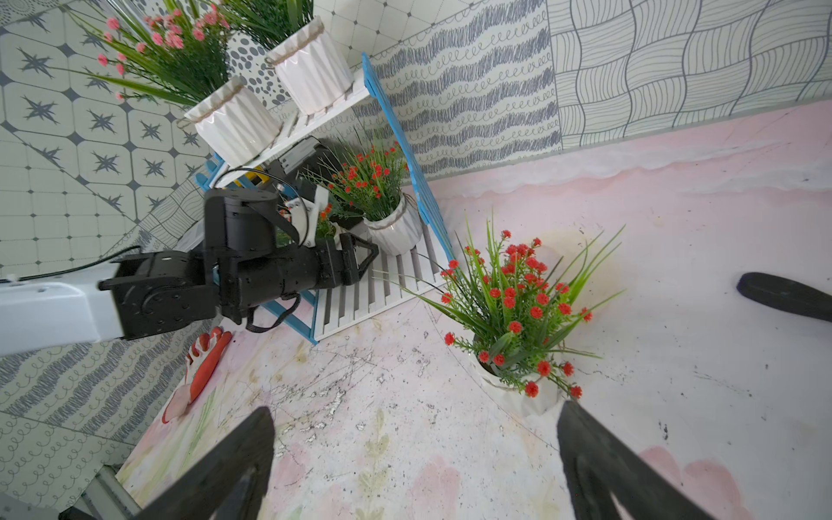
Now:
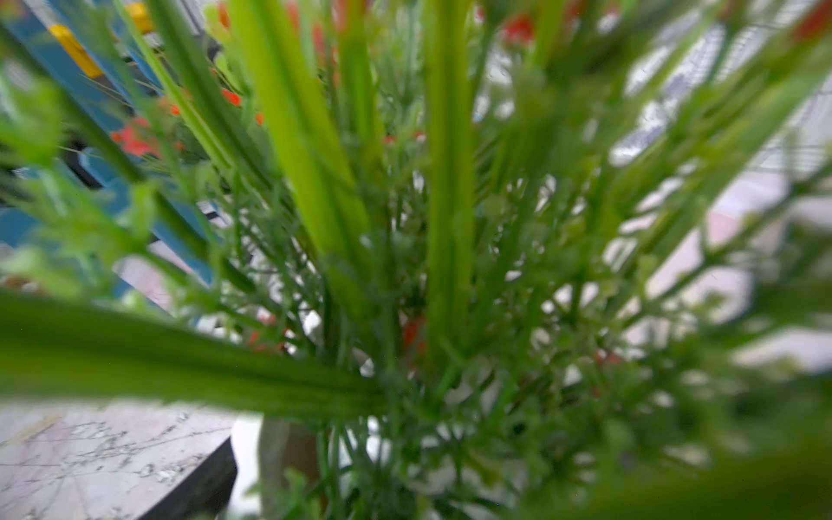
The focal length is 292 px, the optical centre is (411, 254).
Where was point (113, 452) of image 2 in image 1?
[294, 394]
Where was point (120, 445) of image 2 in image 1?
[296, 390]
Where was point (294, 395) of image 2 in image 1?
moved
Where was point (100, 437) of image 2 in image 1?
[285, 391]
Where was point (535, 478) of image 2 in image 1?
moved
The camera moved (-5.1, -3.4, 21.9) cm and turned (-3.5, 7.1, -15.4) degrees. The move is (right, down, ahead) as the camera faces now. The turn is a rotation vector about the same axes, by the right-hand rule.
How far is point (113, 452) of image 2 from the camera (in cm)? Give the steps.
Same point in image 1: (294, 394)
Lens distortion: small, but non-square pixels can throw off triangulation
Estimated depth ≈ 24.3 cm
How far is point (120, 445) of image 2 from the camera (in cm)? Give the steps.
Same point in image 1: (296, 390)
Lens distortion: small, but non-square pixels can throw off triangulation
Estimated depth ≈ 24.6 cm
